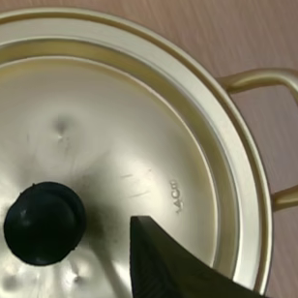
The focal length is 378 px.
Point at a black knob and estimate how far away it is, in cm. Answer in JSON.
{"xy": [44, 223], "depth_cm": 11.8}
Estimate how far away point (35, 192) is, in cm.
12.4
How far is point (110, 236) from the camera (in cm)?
14.4
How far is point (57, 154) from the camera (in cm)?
14.9
